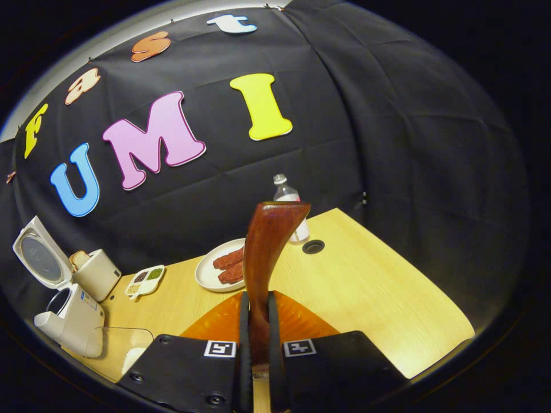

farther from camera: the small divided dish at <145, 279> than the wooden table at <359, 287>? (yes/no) Yes.
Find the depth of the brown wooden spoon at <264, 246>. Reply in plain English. The brown wooden spoon at <264, 246> sits about 9.6 centimetres away.
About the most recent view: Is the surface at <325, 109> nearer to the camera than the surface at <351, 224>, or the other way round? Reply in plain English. That's the surface at <351, 224>.
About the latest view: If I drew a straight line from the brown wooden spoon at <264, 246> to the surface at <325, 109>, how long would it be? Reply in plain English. Roughly 71.7 centimetres in a straight line.
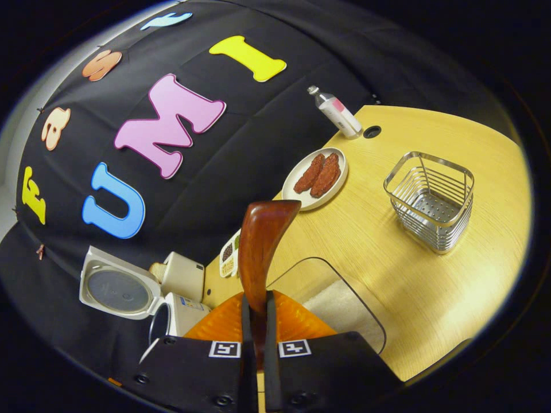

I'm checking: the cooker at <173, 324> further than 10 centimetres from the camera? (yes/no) Yes.
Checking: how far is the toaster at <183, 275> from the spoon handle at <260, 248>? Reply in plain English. Close to 56.7 centimetres.
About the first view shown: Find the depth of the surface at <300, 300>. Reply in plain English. 27.6 centimetres.
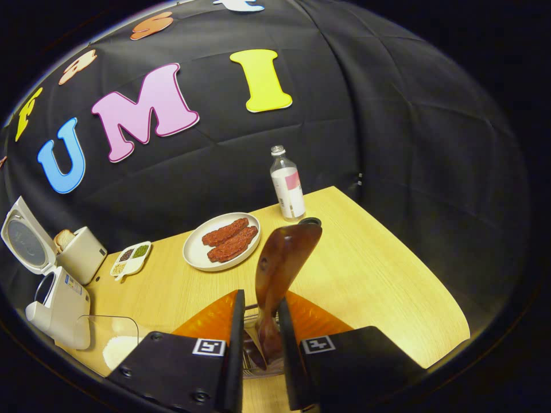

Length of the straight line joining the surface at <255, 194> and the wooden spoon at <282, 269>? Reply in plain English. Approximately 55.0 centimetres.
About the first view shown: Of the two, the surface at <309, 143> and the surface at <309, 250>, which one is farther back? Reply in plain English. I'd go with the surface at <309, 143>.
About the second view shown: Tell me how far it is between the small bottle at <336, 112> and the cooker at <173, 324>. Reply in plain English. It's about 61.8 centimetres.
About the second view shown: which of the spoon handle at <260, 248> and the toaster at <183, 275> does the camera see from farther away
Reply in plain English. The toaster, it's more distant.
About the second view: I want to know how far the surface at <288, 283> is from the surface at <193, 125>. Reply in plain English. I'd say 58.5 centimetres.
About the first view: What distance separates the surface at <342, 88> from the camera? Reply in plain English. Somewhere near 57.6 centimetres.
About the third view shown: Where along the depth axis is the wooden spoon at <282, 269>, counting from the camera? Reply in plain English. 9.3 centimetres, roughly.
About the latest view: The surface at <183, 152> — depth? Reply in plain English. That's 50.1 centimetres.
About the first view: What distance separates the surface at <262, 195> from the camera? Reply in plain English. Somewhere near 63.8 centimetres.
